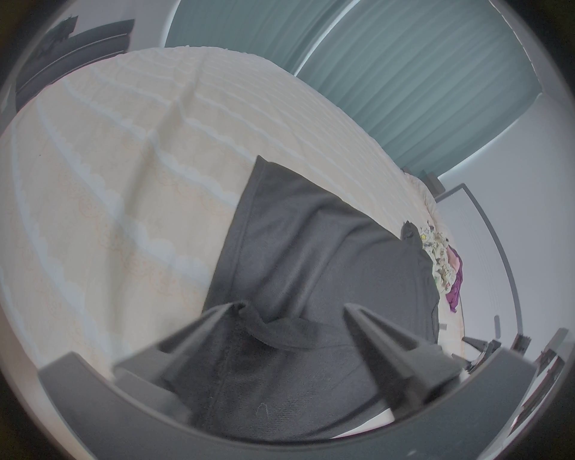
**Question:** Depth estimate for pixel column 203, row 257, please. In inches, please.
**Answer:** Estimated at 4.4 in.

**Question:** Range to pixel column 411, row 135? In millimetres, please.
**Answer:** I'd estimate 1089 mm.

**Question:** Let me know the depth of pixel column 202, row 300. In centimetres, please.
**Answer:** Looks like 9.9 cm.

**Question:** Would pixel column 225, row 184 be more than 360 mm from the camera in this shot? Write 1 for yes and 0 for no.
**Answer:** 0

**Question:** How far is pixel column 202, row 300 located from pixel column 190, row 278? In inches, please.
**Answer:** About 0.7 in apart.

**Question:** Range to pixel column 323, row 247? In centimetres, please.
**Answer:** It's 17.3 cm away.

